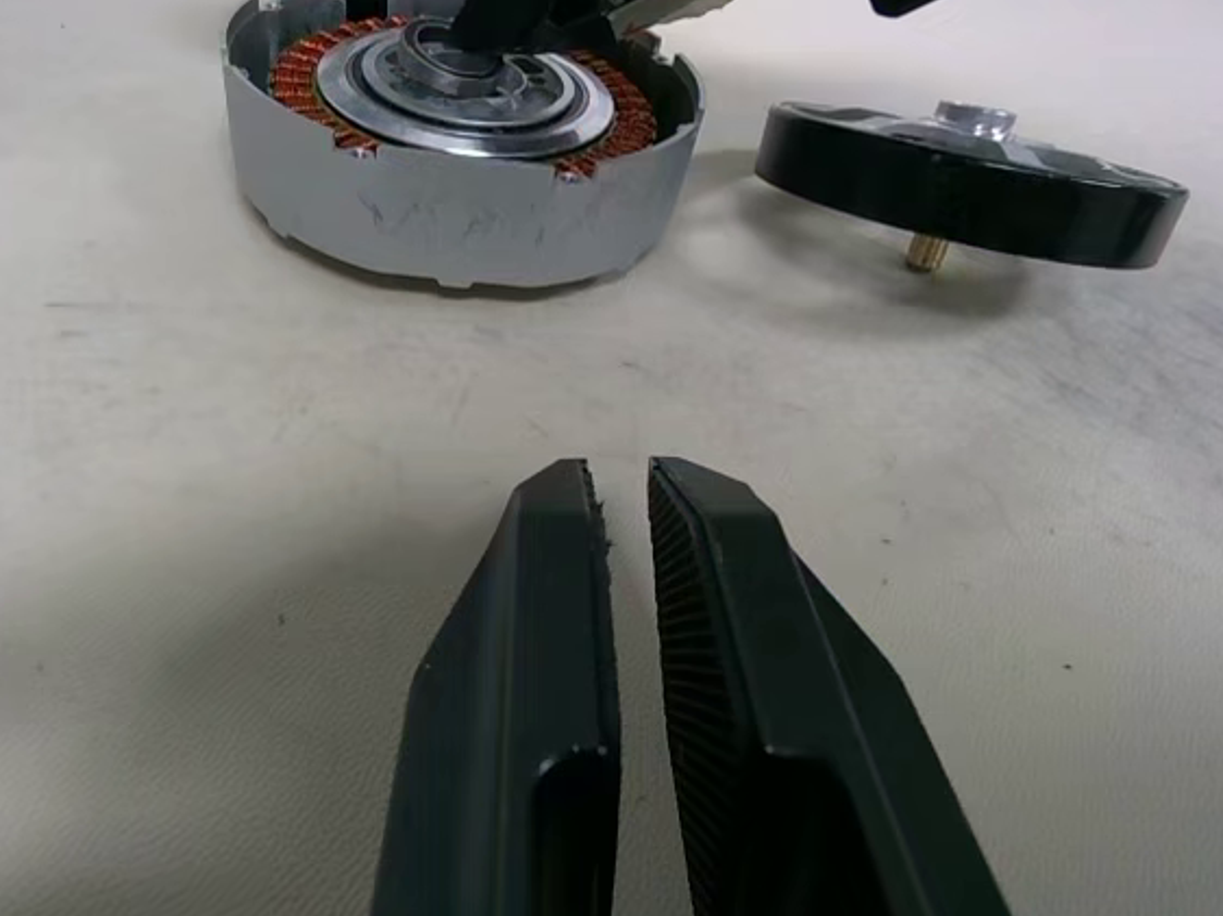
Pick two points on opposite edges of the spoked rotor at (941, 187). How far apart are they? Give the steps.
Physical size ~ 7.6 cm
Endpoints: (775, 187), (1180, 187)
Apparent size = 1180 - 775 = 405 px
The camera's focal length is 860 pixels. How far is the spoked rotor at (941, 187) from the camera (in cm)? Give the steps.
Depth = focal length * physical size / apparent size = 860 * 7.6 / 405 = 16.1 cm
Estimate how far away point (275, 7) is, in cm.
17.4
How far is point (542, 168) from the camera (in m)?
0.138
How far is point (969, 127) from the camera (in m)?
0.180
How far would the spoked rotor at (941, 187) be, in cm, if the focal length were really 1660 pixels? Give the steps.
Depth = focal length * physical size / apparent size = 1660 * 7.6 / 405 = 31.2 cm
